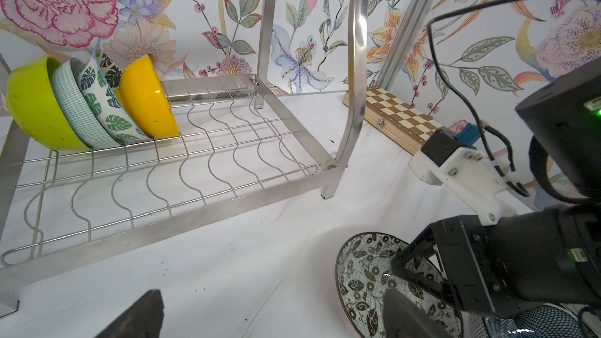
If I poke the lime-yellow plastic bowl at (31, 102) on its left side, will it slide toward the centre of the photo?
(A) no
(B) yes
B
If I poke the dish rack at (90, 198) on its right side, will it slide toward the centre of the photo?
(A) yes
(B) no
B
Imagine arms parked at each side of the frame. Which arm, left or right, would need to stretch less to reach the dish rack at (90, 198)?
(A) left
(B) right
A
